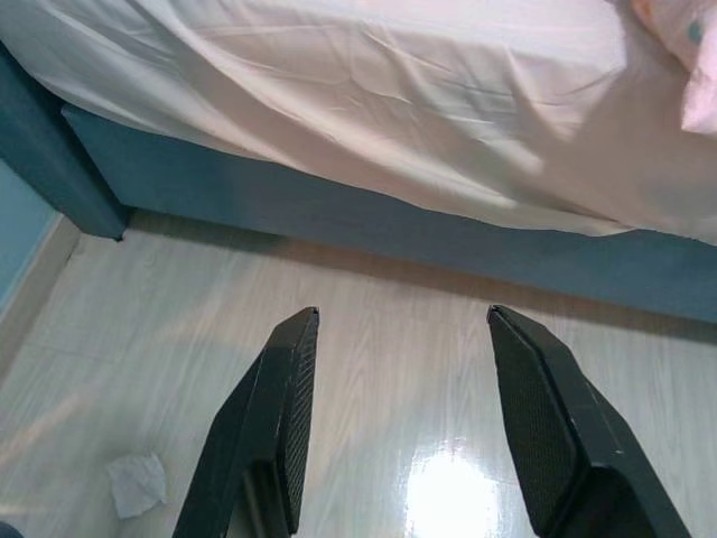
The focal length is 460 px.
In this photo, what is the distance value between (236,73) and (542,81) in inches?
10.74

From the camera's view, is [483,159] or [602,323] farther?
[602,323]

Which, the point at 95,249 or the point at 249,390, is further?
the point at 95,249

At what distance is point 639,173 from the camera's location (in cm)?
41.8

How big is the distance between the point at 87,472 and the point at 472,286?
2.140ft

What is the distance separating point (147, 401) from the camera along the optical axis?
68.2cm

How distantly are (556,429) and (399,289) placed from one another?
0.72 meters

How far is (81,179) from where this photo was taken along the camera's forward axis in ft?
2.18

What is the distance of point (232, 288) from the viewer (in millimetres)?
775

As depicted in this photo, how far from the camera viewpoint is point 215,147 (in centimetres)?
50.8

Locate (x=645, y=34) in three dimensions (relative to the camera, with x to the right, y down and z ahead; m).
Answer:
(0.241, -0.192, 0.385)

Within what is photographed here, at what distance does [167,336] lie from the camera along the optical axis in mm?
729

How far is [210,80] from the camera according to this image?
437mm

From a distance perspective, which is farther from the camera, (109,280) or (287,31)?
(109,280)

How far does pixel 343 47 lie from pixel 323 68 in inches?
1.07

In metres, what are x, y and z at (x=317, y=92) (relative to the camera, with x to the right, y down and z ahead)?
(-0.040, -0.159, 0.425)

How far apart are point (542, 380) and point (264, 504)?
5.1 centimetres

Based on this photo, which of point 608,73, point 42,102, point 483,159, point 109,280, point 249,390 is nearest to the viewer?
point 249,390

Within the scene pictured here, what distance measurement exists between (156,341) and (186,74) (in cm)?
44.9

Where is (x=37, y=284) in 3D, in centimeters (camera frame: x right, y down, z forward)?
(-52.2, 3.5, 73.1)

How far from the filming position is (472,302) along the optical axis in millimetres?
789

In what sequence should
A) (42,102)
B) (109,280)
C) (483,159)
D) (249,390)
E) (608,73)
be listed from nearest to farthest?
(249,390) → (608,73) → (483,159) → (42,102) → (109,280)

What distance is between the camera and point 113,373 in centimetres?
69.7
